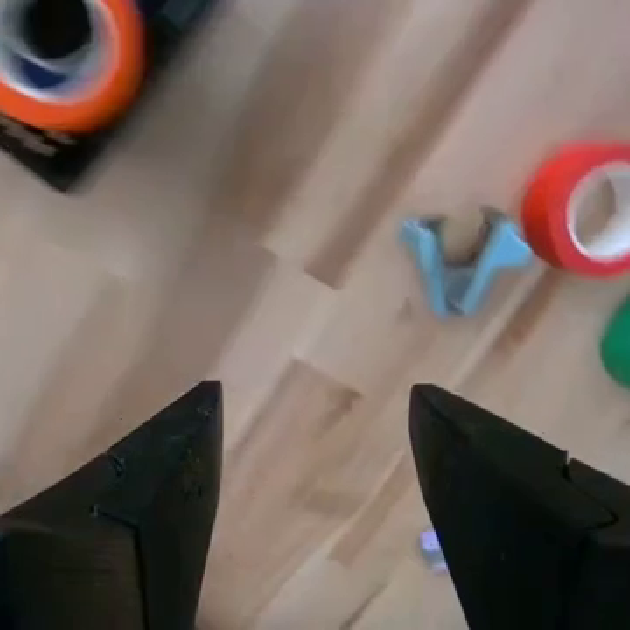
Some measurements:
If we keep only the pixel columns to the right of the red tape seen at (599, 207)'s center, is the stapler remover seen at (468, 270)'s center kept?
no

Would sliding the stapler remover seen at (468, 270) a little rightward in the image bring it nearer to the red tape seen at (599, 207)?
yes

